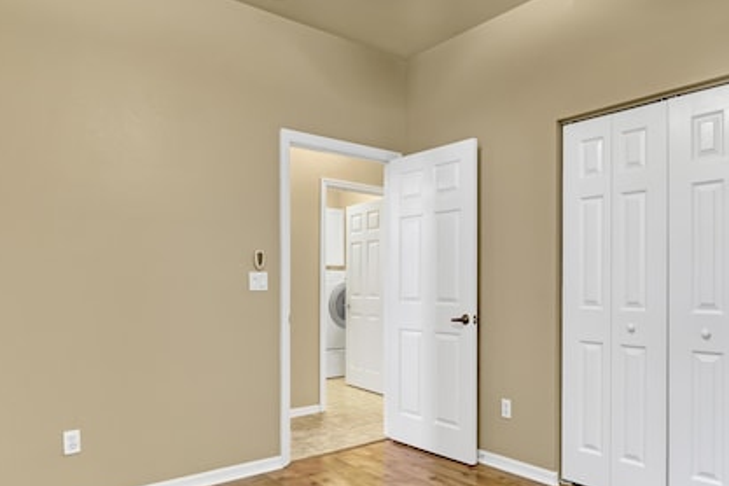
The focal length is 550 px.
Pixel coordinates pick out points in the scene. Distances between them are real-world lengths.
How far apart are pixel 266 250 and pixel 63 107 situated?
124cm

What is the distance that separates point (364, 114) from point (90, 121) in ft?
5.61

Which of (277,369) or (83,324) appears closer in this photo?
(83,324)

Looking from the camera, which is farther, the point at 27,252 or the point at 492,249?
the point at 492,249

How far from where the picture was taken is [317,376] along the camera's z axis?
193 inches

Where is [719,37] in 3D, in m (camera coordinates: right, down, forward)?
(1.64, -0.95, 2.40)

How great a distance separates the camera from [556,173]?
10.1ft

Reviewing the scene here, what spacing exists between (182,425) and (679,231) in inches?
112

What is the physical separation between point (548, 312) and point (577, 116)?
1.13 meters

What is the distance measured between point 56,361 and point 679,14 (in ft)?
11.4

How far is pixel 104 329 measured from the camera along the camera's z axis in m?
2.97

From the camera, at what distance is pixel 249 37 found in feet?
11.6

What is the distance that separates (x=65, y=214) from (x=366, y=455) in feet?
7.40

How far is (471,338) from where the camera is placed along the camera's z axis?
3374 mm

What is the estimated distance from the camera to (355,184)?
5.13 m

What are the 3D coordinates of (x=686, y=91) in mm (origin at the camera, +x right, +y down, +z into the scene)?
(1573, -739, 2545)

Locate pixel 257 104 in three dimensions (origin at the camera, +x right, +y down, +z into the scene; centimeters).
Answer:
(-63, -84, 353)

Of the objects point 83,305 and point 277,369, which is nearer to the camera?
point 83,305

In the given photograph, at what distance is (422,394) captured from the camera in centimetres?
368

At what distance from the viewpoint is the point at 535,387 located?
3.11 meters

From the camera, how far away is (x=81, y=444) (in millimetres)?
2863
